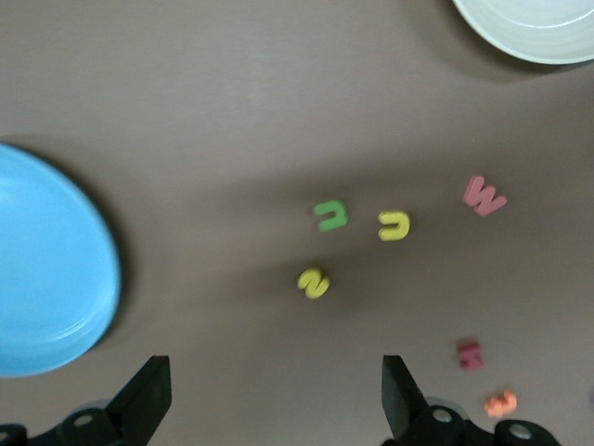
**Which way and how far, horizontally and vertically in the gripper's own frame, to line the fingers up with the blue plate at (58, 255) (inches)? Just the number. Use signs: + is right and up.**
-7.5, 1.1

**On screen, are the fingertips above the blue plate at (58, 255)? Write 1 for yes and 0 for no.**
0

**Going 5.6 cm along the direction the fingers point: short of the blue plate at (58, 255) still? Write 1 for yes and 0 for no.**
1

